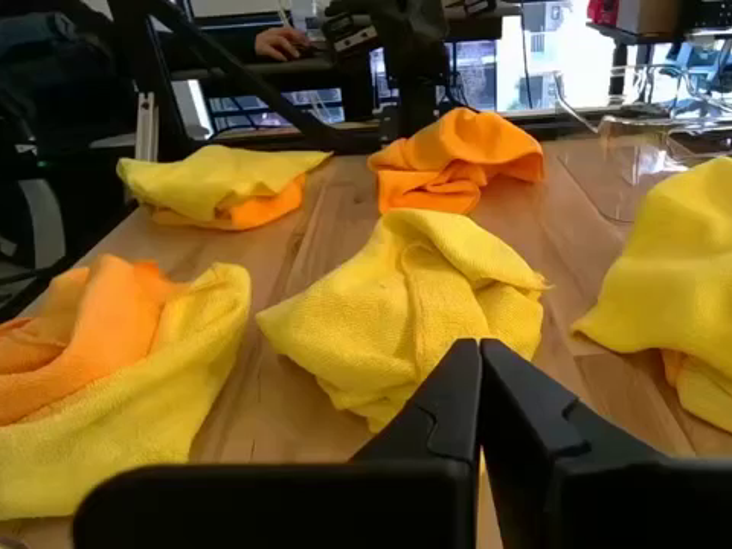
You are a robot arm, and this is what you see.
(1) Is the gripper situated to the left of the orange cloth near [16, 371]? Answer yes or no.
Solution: no
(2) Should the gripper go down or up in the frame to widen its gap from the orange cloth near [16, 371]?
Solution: up
